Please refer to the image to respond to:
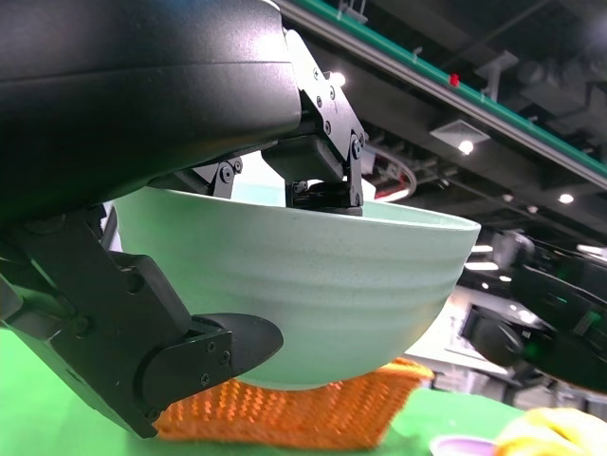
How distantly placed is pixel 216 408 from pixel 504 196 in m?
5.735

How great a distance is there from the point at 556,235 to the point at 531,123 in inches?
119.43

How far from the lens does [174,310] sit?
0.243ft

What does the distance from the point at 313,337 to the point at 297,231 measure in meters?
0.035

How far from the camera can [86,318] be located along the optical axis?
6.0 centimetres

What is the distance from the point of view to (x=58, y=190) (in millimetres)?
49

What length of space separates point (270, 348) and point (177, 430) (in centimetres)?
24.7

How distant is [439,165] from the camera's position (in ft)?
17.040

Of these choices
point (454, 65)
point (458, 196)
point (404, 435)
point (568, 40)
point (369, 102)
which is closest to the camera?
point (404, 435)

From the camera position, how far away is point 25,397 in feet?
0.966

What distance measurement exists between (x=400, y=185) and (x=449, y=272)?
5991mm

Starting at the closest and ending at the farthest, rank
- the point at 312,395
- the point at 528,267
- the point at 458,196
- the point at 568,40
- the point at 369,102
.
the point at 528,267, the point at 312,395, the point at 568,40, the point at 369,102, the point at 458,196

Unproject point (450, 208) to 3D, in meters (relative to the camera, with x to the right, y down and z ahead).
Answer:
(2.290, -0.331, 6.004)

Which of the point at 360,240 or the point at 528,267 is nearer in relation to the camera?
the point at 360,240

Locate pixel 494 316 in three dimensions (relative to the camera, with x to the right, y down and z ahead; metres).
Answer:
(0.124, 0.059, 0.246)

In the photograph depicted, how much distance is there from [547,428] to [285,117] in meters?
0.388

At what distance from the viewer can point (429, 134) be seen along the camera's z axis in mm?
4491

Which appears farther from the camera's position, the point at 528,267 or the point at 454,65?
the point at 454,65

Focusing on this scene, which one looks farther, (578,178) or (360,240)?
(578,178)

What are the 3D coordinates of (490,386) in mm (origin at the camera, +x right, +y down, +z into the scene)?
(808, 701, 1638)

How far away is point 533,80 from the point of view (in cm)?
342.7

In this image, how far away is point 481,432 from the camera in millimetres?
493

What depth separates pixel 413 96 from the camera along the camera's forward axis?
13.699ft
